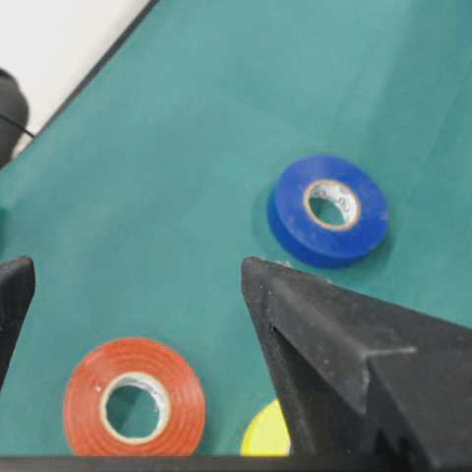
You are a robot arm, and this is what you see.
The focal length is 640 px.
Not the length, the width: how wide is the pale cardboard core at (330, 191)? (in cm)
Just about 3.6 centimeters.
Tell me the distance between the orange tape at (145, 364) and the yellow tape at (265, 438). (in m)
They're about 0.072 meters apart.
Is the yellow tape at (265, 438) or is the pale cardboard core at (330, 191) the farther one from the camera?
The pale cardboard core is the farther one.
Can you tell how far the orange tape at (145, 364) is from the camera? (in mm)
Depth: 335 millimeters.
